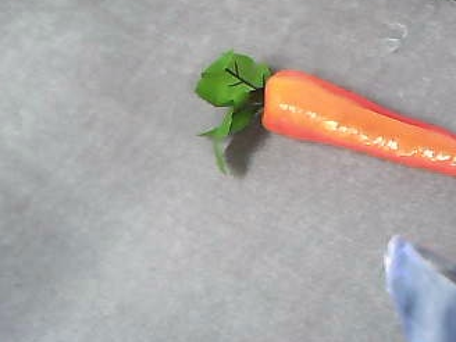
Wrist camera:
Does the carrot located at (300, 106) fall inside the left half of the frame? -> no
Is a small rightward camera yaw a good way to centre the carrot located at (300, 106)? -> yes
